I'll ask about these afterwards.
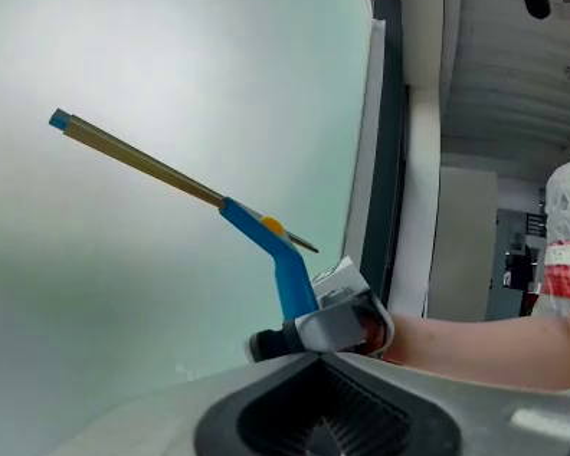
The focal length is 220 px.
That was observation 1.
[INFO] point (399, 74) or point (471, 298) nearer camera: point (399, 74)
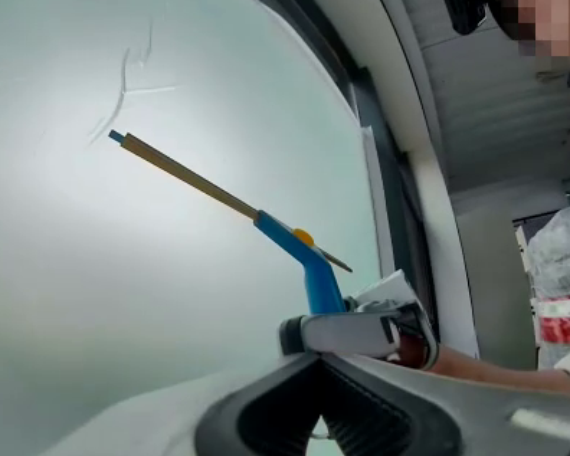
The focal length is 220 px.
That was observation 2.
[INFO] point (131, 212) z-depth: 19.8 cm
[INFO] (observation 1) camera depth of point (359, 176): 58.1 cm
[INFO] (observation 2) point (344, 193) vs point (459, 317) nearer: point (344, 193)
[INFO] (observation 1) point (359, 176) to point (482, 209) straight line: 113.4 cm
